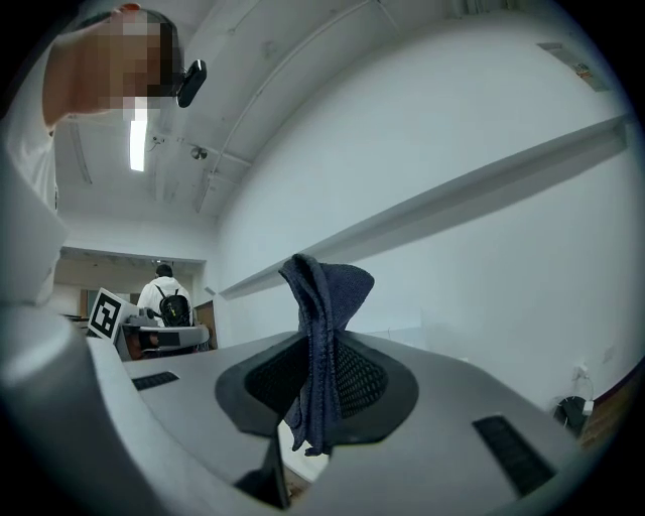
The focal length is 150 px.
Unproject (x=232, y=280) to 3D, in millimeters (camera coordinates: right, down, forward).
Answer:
(-1256, 363, 1943)

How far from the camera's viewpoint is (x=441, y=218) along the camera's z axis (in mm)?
654

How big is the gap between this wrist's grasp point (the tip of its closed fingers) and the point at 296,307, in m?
1.28

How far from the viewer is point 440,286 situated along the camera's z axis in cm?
63.2

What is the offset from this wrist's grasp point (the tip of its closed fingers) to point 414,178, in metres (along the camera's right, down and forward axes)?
(0.441, -0.409, 0.500)

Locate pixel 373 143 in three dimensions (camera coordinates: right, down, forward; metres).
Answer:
(0.302, -0.653, 0.753)

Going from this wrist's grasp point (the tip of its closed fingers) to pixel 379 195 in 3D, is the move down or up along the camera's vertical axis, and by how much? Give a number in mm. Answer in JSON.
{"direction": "up", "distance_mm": 358}

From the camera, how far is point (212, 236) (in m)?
2.76

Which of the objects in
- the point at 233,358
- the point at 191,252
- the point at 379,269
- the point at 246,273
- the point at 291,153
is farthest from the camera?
the point at 191,252

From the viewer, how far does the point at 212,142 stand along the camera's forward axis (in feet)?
5.17

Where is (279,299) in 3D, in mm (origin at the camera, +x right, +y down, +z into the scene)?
(-423, 451, 1462)

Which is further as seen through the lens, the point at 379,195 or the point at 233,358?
the point at 379,195

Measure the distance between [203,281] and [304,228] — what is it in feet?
9.81

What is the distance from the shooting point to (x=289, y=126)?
4.587 ft

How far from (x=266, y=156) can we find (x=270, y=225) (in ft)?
3.33

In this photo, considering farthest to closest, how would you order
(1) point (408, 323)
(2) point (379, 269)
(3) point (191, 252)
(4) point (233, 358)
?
1. (3) point (191, 252)
2. (2) point (379, 269)
3. (1) point (408, 323)
4. (4) point (233, 358)

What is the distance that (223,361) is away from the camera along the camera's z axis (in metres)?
0.06

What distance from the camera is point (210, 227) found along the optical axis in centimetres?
276.9

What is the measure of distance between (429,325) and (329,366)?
82.9 centimetres

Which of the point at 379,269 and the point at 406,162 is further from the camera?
the point at 379,269

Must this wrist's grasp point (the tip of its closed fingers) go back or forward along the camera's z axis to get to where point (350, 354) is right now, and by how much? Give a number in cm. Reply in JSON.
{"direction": "back", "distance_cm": 3.3}

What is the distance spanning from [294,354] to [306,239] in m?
0.97

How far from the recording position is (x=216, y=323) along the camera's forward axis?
2387 mm

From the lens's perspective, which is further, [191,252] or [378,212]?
[191,252]

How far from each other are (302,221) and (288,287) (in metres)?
0.66

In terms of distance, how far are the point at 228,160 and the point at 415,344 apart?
2.69 m

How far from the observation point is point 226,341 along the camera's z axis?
2349mm
